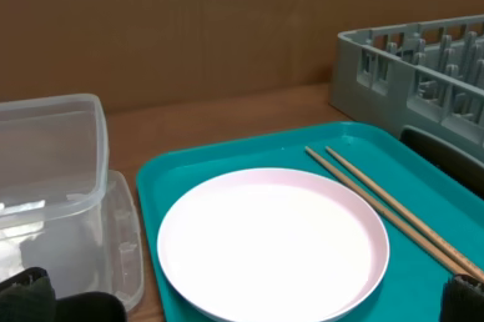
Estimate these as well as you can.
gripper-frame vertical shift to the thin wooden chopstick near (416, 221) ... 5.9 inches down
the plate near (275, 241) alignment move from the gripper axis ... 0.9 inches right; 6.1 inches down
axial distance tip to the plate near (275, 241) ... 8.2 inches
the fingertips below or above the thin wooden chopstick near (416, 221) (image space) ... below
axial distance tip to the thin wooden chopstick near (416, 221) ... 9.0 inches
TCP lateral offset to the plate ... 0.9 inches right
